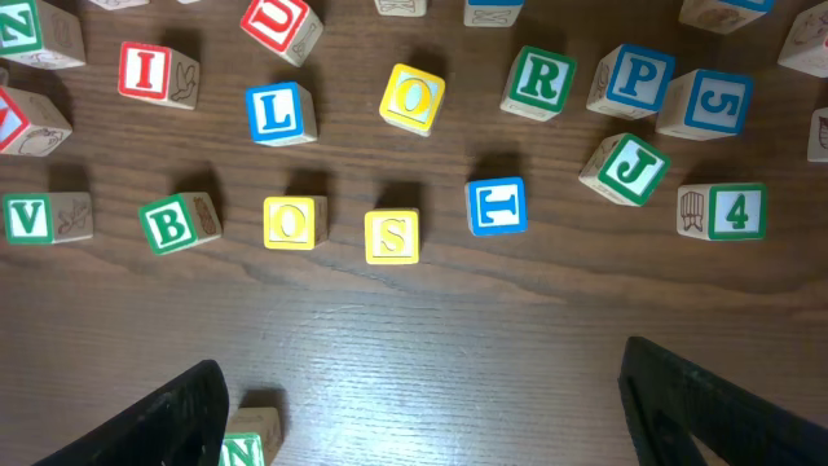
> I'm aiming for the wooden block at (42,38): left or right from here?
Left.
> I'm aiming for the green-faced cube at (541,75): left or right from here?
Right.
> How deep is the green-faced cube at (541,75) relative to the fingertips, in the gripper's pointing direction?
16.7 centimeters.
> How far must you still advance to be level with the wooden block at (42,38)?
19.0 centimeters.
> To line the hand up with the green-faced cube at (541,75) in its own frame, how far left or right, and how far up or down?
Right by 6.9 centimeters; up by 5.4 centimeters.
